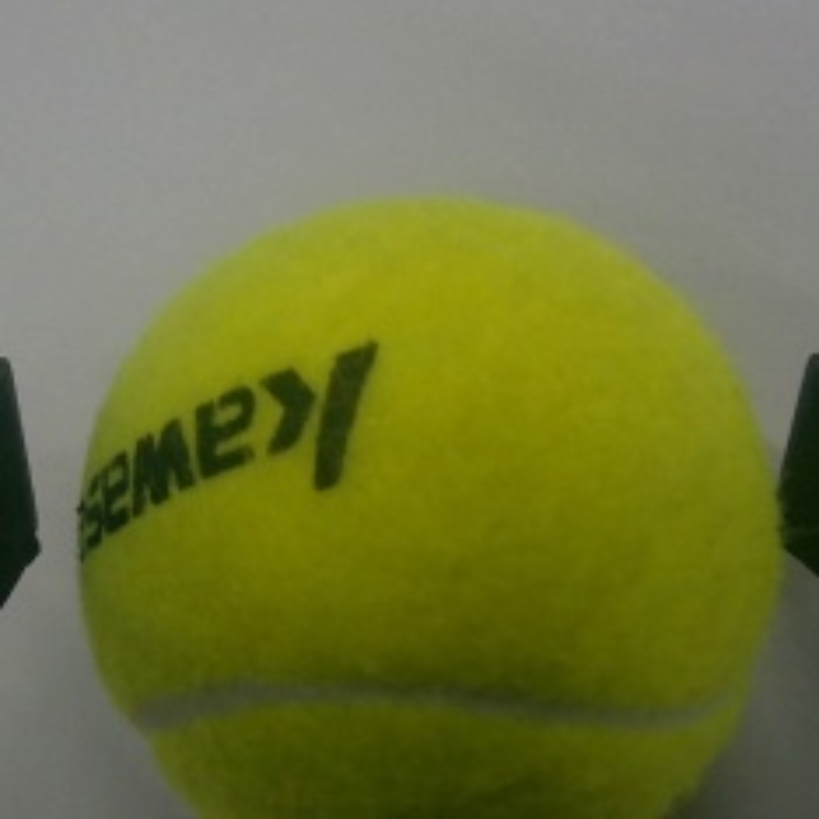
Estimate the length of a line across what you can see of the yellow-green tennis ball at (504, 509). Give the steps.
Physical size ~ 5.5 cm
Edge pixels: (82, 509), (771, 509)
Apparent size = 771 - 82 = 689 px
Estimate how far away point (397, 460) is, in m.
0.050
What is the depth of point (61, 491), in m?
0.126
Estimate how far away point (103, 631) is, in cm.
6.1
